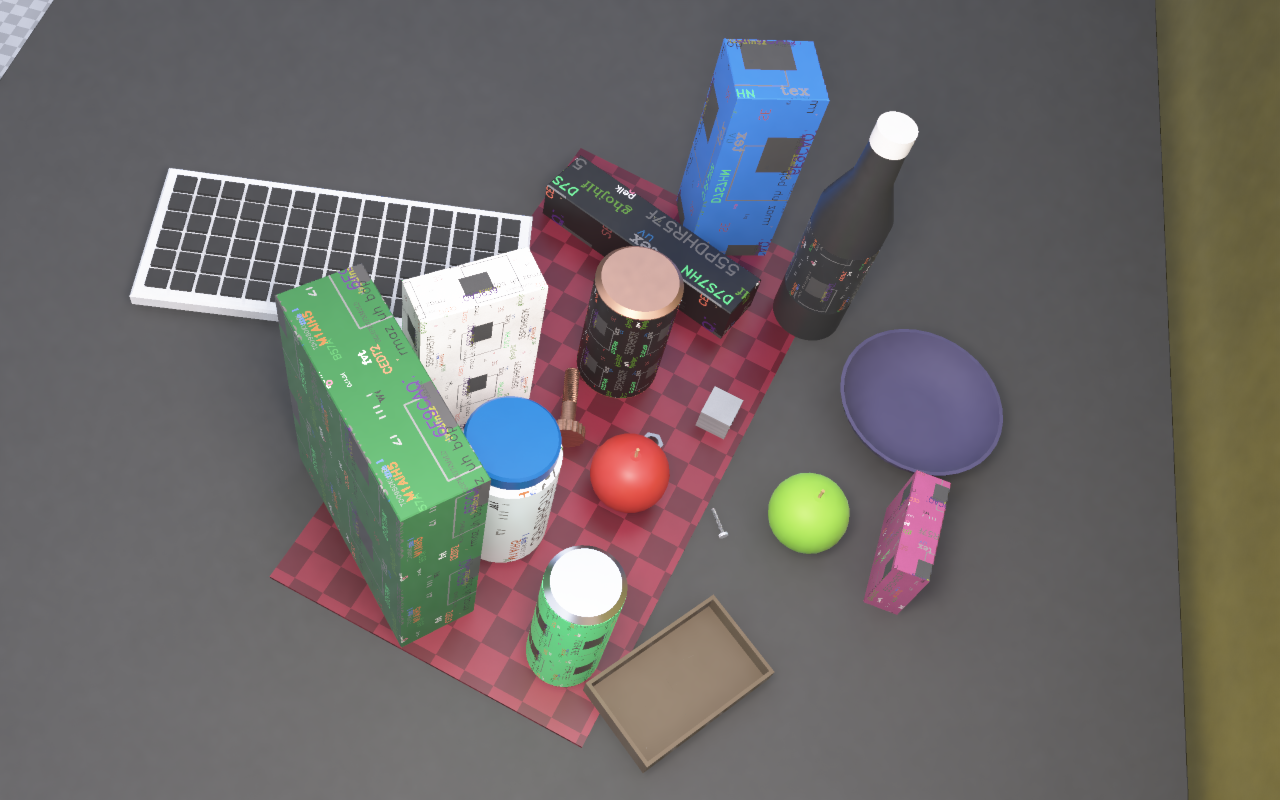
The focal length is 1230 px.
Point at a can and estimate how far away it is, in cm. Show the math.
Location: (575, 614)
Edges: (536, 603), (612, 628)
Span in pixels = √((612 − 536)² + (628 − 603)²) = 80 px
Real span ≈ 5.0 cm
Distance from the camera = focal length × real span / span in pixels = 1230 × 5.0 / 80 = 76.9 cm
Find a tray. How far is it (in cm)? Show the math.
Location: (677, 682)
Edges: (647, 640), (709, 723)
Span in pixels = √((709 − 647)² + (723 − 640)²) = 104 px
Real span ≈ 7.2 cm
Distance from the camera = focal length × real span / span in pixels = 1230 × 7.2 / 104 = 85.2 cm
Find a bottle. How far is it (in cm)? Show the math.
Location: (844, 234)
Edges: (815, 208), (883, 242)
Span in pixels = √((883 − 815)² + (242 − 208)²) = 76 px
Real span ≈ 5.8 cm
Distance from the camera = focal length × real span / span in pixels = 1230 × 5.8 / 76 = 93.9 cm
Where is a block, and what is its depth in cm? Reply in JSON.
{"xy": [719, 412], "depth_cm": 96.9}
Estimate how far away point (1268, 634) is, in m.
0.94
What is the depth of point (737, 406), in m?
0.97
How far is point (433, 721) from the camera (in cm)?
83.7
